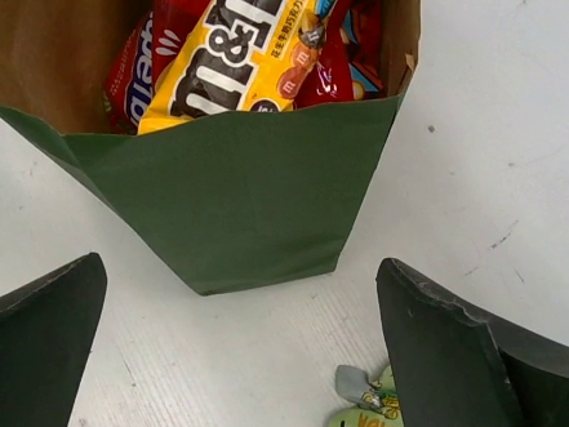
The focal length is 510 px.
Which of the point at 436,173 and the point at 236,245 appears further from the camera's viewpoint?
the point at 436,173

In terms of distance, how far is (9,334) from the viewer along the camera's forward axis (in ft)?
0.30

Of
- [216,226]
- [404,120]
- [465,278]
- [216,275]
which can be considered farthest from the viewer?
[404,120]

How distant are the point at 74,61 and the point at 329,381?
0.29 m

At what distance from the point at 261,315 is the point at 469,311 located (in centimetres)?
31.5

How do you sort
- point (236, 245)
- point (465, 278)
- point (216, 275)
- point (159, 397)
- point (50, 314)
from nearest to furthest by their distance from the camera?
1. point (50, 314)
2. point (236, 245)
3. point (216, 275)
4. point (159, 397)
5. point (465, 278)

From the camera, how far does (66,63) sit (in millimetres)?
279

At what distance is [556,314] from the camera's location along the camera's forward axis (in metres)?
0.41

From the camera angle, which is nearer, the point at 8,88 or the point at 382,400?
the point at 8,88

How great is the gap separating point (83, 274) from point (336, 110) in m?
0.09

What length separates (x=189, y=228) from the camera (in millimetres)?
248

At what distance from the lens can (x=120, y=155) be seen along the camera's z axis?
171 millimetres

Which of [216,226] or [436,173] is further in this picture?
[436,173]

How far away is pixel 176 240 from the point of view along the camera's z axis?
261 mm

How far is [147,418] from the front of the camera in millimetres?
386

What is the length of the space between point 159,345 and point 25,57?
24.4cm

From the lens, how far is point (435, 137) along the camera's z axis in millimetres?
449

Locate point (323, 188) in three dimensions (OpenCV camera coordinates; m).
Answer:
(0.018, -0.011, 0.235)

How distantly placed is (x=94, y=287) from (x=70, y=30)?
0.19 metres

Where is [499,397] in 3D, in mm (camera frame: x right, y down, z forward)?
(32, 27, 76)

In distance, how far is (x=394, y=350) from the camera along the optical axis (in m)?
0.14

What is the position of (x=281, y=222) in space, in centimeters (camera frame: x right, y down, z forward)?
(-0.2, 0.5, 26.7)

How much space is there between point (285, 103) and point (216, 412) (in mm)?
278
